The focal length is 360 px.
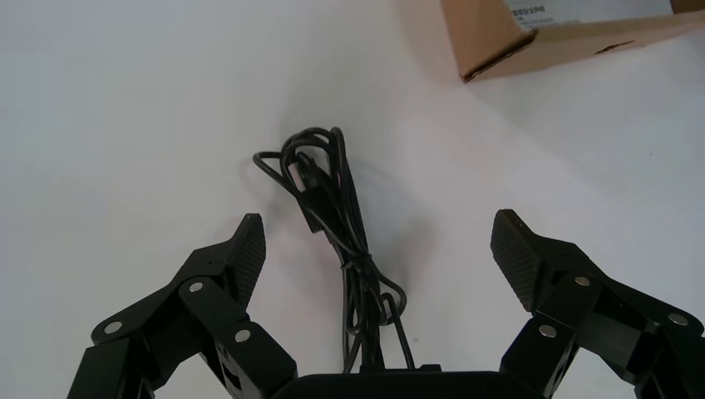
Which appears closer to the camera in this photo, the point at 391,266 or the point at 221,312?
the point at 221,312

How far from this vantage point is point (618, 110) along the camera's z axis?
0.796 ft

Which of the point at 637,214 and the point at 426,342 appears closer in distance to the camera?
the point at 426,342

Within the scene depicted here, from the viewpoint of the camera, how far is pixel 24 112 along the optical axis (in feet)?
0.459

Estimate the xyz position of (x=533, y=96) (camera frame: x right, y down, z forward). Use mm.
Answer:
(109, -65, 219)

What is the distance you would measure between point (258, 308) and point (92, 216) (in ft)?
0.255

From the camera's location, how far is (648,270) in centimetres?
24.5

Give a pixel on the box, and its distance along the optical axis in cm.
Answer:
(532,33), 14.2 cm

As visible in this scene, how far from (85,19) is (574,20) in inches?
10.41

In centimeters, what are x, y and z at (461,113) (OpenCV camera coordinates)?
(6.0, -5.0, 20.2)

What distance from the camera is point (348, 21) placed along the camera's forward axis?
0.184 m

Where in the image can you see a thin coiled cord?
(332, 209)

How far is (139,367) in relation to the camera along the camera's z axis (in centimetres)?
8.3

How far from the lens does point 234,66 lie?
16.5 cm

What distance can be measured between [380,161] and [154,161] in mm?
103

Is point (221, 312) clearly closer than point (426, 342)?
Yes

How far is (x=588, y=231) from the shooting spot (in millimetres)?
229

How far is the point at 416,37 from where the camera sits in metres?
0.196

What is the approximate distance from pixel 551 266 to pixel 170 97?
0.527 ft
